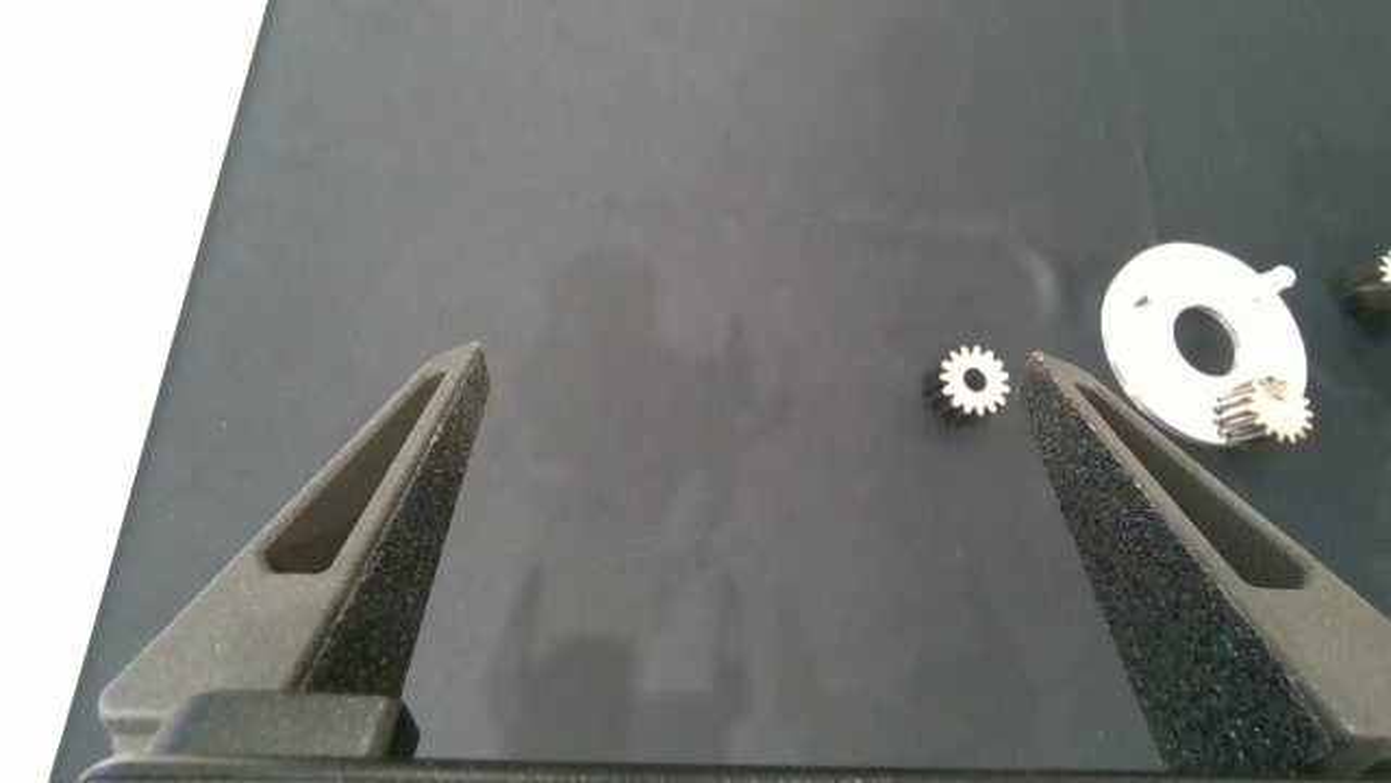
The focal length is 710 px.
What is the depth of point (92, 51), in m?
0.42
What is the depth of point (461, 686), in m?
0.35
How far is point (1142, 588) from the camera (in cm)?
9.1
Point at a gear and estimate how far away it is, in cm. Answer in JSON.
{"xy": [968, 390], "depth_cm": 40.7}
